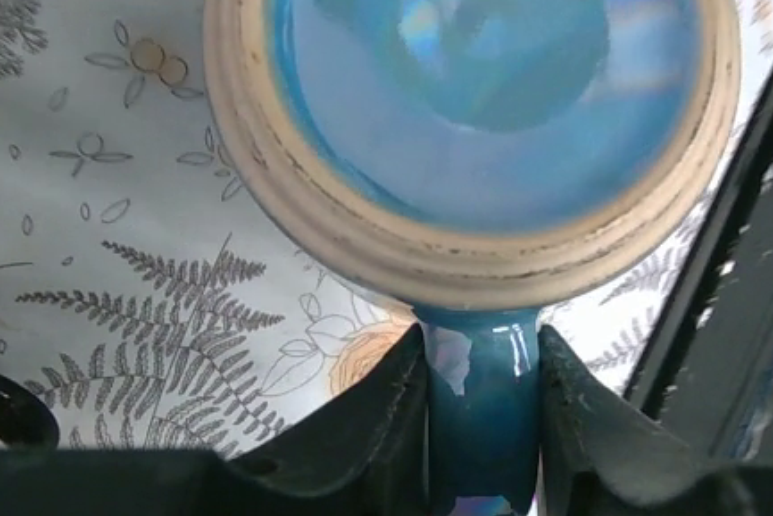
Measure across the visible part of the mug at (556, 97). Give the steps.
True size ≈ 7.0 cm
Endpoints: (298, 242), (730, 1)
Size in the image = √((730 − 298)² + (242 − 1)²) = 495 px
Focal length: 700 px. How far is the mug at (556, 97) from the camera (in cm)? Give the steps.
Depth = focal length × true size ÷ size in the image = 700 × 7.0 ÷ 495 = 9.9 cm
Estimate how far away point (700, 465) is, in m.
0.08
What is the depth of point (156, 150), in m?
0.21
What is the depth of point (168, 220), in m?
0.22
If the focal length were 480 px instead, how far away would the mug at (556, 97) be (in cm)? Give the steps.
Depth = focal length × true size ÷ size in the image = 480 × 7.0 ÷ 495 = 6.8 cm
